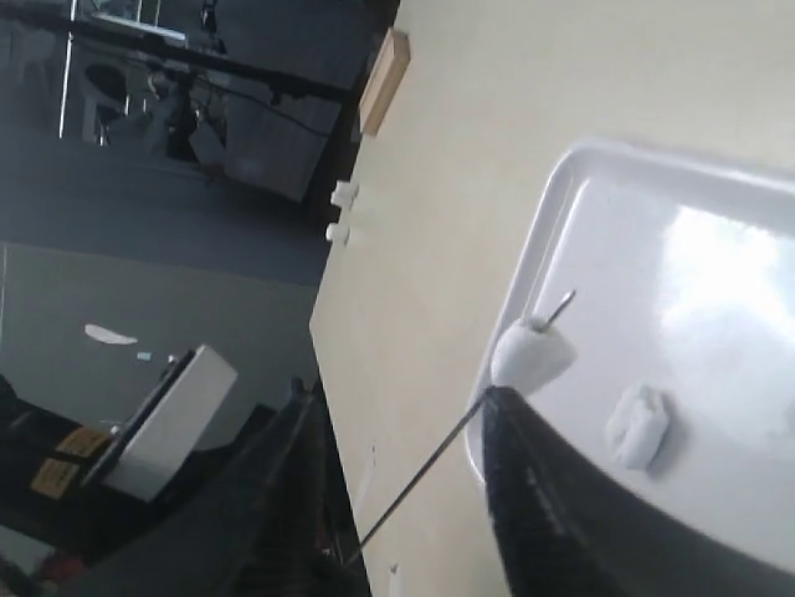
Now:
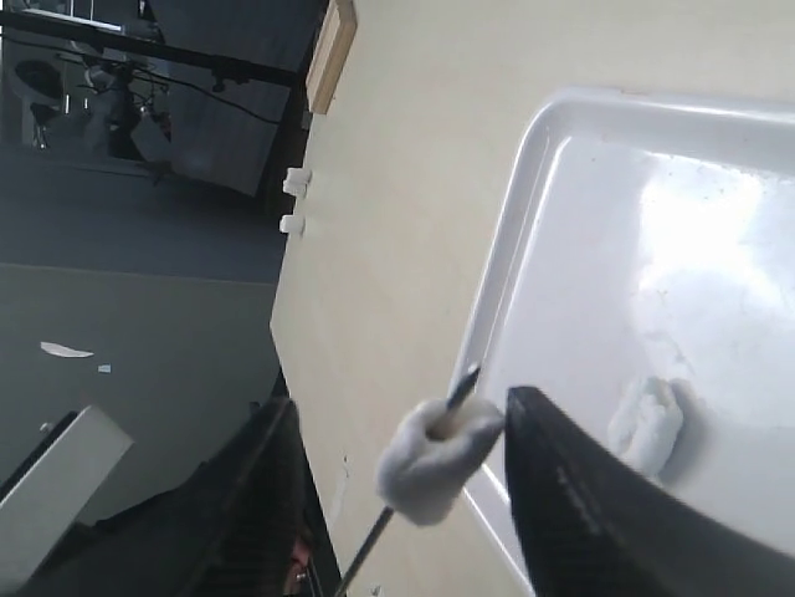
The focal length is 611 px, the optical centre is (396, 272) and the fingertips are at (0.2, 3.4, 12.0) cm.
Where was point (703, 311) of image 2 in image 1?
[691, 334]
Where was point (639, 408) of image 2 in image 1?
[632, 411]
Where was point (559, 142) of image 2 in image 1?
[580, 183]
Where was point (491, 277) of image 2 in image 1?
[514, 298]
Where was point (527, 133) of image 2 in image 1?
[553, 174]
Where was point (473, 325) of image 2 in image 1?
[496, 339]
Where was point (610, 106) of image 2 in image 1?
[624, 156]
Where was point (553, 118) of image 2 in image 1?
[576, 162]
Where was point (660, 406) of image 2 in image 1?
[648, 410]
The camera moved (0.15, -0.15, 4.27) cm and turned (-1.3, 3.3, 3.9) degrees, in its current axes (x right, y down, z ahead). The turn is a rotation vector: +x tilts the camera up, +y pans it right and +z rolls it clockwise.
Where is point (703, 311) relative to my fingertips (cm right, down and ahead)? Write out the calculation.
In image 1: (691, 334)
Lens distortion: small
With the camera's turn undone = (691, 334) rotated by (1.3, -3.3, -3.9) degrees = (651, 300)
Shift in x = 651 - 703 = -52 px
Pixels from centre = 651 - 396 = 255 px
Depth = (focal length × move right - pixels from centre × move ahead) / shift = (611 × 0.15 - 255 × 4.27) / (-52) = (91.65 - 1088.85) / (-52) = -997.2 / (-52) = 19.2 cm
Right of the camera = (x - centre x) × depth / focal length = (703 - 396) × 19.2 / 611 = 9.6 cm
Down from the camera = (y - centre y) × depth / focal length = (311 - 272) × 19.2 / 611 = 1.2 cm
From the fingertips = (right, down, depth) - fingertips = (9.6, 1.2, 19.2) - (0.2, 3.4, 12.0) = (9.4, -2.2, 7.2) cm
Between the fingers? no
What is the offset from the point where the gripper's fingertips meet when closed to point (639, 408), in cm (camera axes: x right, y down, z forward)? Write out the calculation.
In image 1: (632, 411)
Lens distortion: small
With the camera's turn undone = (632, 411) rotated by (1.3, -3.3, -3.9) degrees = (600, 379)
Shift in x = 600 - 639 = -39 px
Pixels from centre = 600 - 396 = 204 px
Depth = (focal length × move right - pixels from centre × move ahead) / shift = (611 × 0.15 - 204 × 4.27) / (-39) = (91.65 - 871.08) / (-39) = -779.43 / (-39) = 20.0 cm
Right of the camera = (x - centre x) × depth / focal length = (639 - 396) × 20.0 / 611 = 8.0 cm
Down from the camera = (y - centre y) × depth / focal length = (408 - 272) × 20.0 / 611 = 4.5 cm
From the fingertips = (right, down, depth) - fingertips = (8.0, 4.5, 20.0) - (0.2, 3.4, 12.0) = (7.8, 1.1, 8.0) cm
Between the fingers? no
